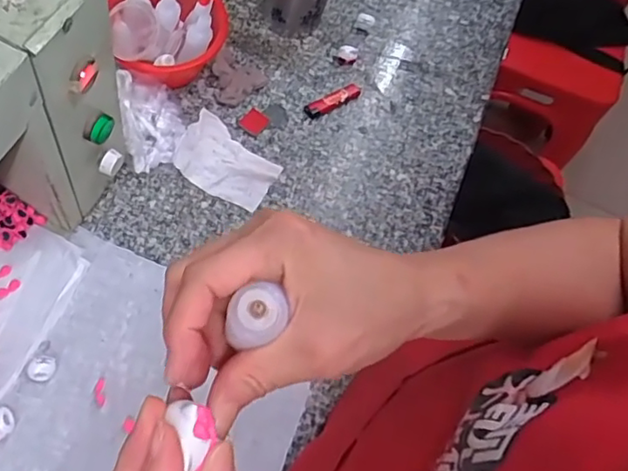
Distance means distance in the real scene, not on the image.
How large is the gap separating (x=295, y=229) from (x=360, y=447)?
0.802 feet

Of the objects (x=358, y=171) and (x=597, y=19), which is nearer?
(x=358, y=171)

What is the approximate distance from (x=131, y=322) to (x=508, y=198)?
60.6 centimetres

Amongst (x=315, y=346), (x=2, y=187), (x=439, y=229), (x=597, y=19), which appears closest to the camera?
(x=315, y=346)

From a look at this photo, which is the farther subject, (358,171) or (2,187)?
(358,171)

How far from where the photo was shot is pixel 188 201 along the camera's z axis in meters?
0.632

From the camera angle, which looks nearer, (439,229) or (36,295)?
(36,295)

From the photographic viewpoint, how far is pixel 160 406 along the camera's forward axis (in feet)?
0.740

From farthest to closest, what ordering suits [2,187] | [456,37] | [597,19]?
[597,19] > [456,37] > [2,187]

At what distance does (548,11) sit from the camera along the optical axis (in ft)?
3.864

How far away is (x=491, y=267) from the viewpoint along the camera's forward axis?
316 mm

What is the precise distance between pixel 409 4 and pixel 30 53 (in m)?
0.607

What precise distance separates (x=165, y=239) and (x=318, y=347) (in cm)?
41.0

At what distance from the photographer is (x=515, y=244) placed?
0.358 meters

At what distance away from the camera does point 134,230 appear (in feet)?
1.985

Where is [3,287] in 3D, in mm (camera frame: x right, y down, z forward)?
(-303, 52, 532)

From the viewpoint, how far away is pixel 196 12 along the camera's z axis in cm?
64.5

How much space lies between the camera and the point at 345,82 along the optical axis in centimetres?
73.6

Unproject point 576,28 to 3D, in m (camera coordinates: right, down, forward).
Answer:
(0.505, -0.412, 1.187)

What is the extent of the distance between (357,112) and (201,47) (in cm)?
21.0

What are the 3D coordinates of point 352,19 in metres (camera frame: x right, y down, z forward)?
(0.052, -0.297, 0.777)

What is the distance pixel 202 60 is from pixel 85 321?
0.312m

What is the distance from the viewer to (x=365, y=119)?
72.4 centimetres
